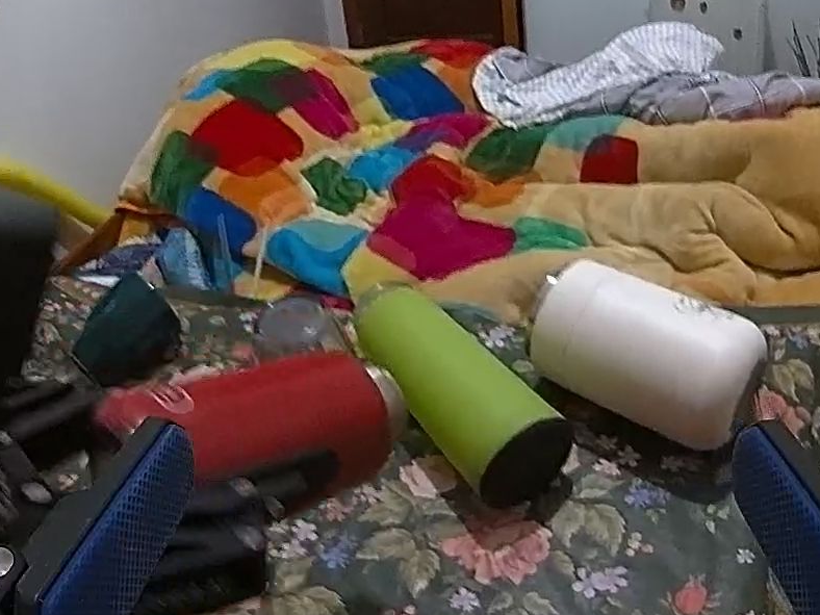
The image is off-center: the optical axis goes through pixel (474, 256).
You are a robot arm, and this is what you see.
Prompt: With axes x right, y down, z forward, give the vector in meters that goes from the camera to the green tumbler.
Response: (0.018, 0.095, 0.334)

